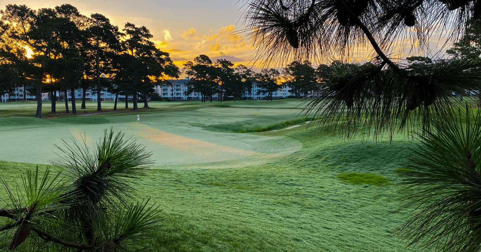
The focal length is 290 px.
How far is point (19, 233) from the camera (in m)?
1.064
